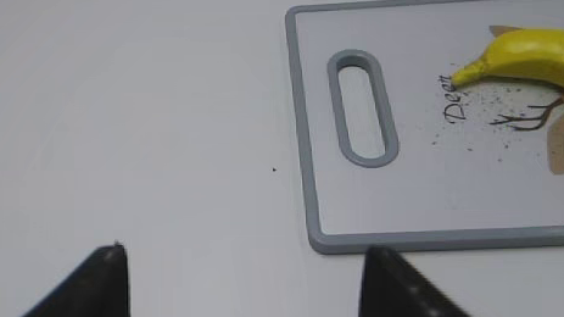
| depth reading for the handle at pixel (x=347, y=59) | 46.6 cm |
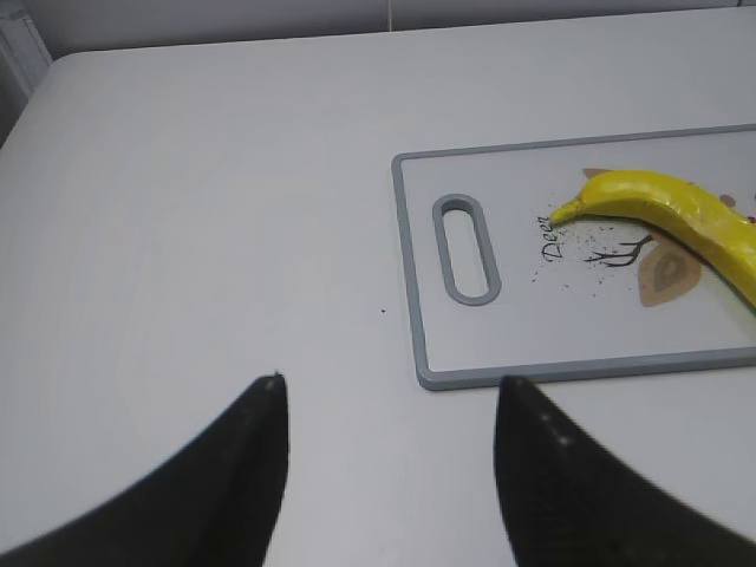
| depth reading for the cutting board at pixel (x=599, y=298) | 40.5 cm |
